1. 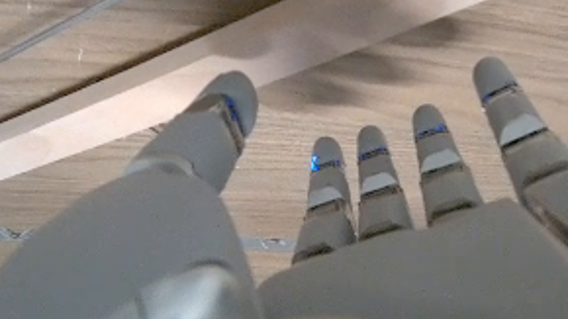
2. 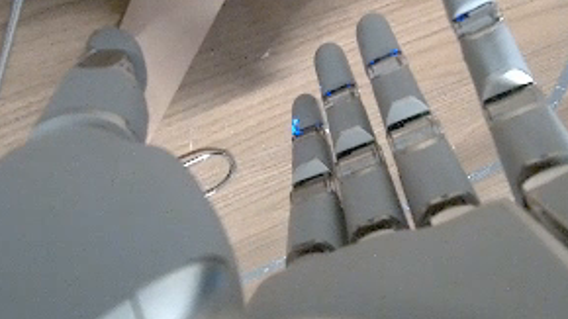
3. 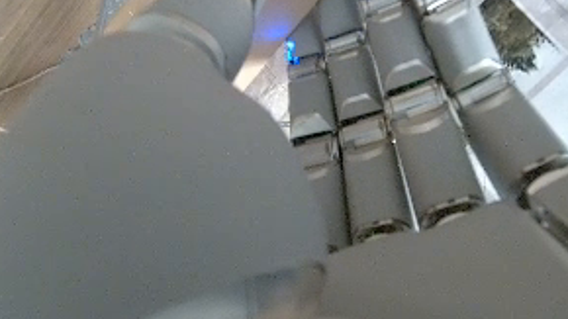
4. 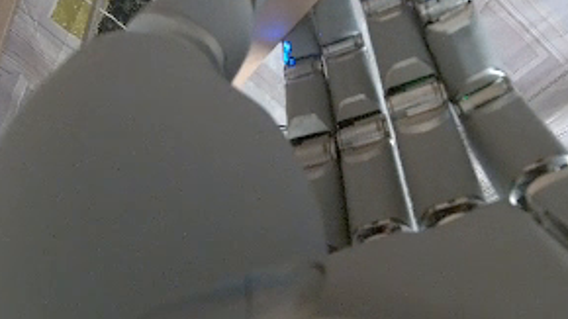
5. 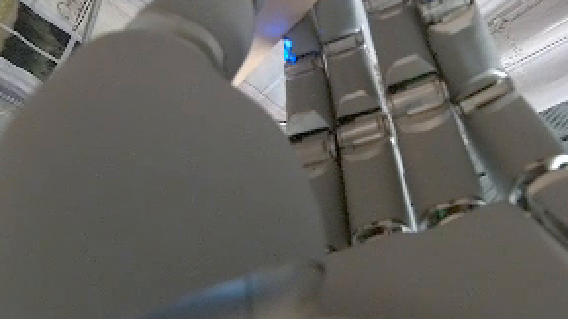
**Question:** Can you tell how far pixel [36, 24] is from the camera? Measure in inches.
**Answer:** approx. 30.3 in

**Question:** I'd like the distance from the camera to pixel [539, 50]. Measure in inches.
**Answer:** approx. 23.8 in

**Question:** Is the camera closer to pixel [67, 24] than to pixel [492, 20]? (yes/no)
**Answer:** no

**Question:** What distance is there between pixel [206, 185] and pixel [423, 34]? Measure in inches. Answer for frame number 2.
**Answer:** approx. 6.0 in

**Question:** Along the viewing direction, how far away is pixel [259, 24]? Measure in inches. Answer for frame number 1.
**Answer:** approx. 6.8 in

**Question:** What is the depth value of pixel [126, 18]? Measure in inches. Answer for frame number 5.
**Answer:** approx. 28.1 in

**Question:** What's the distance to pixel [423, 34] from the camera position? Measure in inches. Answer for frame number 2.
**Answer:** approx. 9.6 in

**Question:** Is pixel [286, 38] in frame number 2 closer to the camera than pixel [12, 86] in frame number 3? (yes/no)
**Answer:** yes

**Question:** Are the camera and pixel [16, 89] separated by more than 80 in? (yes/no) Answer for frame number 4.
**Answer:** no

